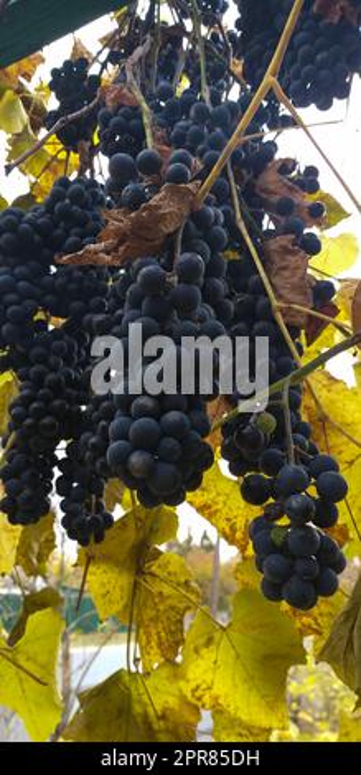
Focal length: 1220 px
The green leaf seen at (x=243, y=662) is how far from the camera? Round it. Approx. 81 cm.
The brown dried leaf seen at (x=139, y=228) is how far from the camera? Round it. Approx. 62 cm.
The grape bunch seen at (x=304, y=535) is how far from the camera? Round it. Approx. 58 cm.
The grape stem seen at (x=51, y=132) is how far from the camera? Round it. Approx. 84 cm.
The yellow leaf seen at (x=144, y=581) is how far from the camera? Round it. Approx. 88 cm.
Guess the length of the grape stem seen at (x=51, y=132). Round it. Approx. 8 cm.
